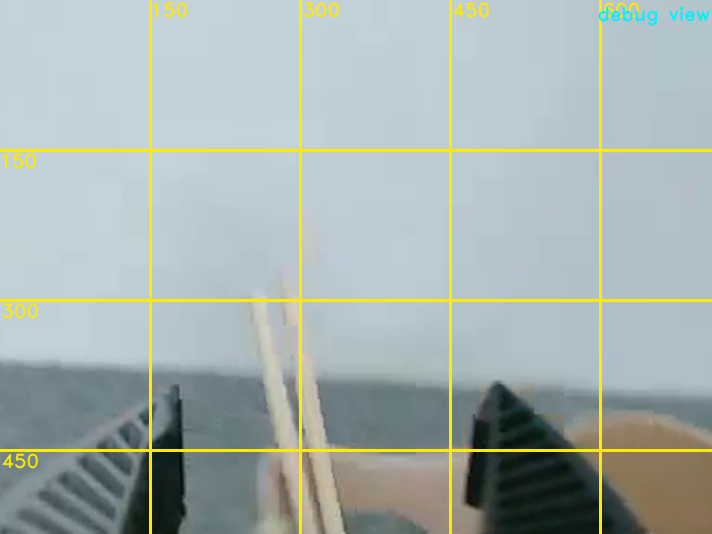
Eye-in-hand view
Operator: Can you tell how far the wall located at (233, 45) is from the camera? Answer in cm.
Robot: I'd say 42.2 centimetres.
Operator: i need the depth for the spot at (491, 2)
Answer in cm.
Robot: Roughly 43.5 centimetres.
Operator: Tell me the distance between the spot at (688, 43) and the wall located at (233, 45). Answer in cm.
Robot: Best guess: 23.9 centimetres.
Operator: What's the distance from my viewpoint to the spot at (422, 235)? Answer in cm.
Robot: The spot at (422, 235) sits about 50.8 centimetres away.
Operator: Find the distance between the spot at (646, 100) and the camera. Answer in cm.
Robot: 48.2 centimetres.
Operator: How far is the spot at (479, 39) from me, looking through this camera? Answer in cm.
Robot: Approximately 44.5 centimetres.
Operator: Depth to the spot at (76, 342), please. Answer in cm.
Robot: Around 50.4 centimetres.
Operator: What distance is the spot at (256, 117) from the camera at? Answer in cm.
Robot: It's about 44.6 centimetres away.
